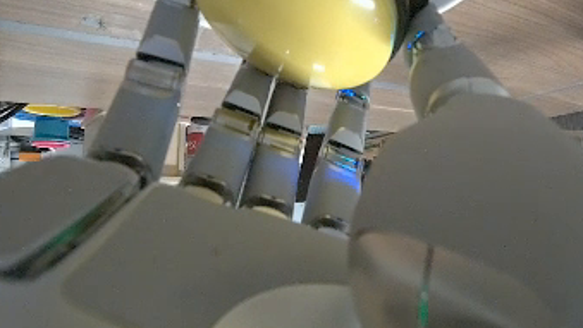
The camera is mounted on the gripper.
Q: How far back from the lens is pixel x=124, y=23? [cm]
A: Approximately 32 centimeters.
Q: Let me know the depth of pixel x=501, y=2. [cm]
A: About 28 centimeters from the camera.
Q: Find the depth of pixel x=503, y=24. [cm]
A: Roughly 32 centimeters.
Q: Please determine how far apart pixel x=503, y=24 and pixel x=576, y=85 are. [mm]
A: Approximately 293 millimeters.
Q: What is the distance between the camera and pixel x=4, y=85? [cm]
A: Roughly 47 centimeters.
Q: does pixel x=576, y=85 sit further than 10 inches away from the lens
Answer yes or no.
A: Yes
